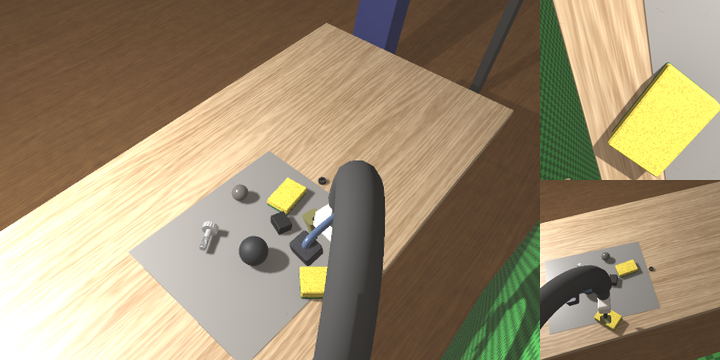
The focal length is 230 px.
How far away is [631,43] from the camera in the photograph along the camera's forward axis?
0.781ft

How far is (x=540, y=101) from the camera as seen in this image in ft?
2.233

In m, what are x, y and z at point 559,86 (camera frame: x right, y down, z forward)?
(-0.241, -0.013, 0.826)

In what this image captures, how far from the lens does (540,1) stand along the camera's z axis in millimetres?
808

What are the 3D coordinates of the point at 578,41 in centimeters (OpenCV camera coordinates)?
(-5.2, -4.8, 24.2)

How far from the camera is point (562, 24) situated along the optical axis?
240 millimetres

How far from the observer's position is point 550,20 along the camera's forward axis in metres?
0.851

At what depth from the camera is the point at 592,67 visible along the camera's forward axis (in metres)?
0.247

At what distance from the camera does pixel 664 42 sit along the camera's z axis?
9.17 inches

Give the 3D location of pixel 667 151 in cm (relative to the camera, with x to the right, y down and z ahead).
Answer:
(3.7, 6.1, 22.8)

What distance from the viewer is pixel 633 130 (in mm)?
226

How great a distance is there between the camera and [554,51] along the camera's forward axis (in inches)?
33.00
